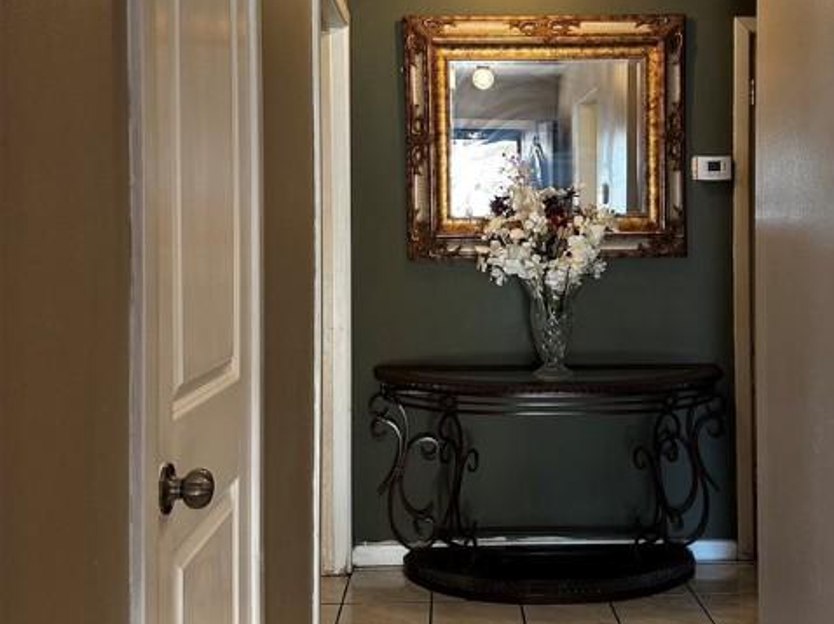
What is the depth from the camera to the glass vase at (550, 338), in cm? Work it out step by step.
Edge pixels: (552, 292), (542, 378)
Physical size across the view: about 31.0 cm
Apparent size = sqrt((552 - 542)^2 + (378 - 292)^2) = 87 px
Focal length: about 1110 px
Depth = focal length * physical size / apparent size = 1110 * 31.0 / 87 = 395.5 cm
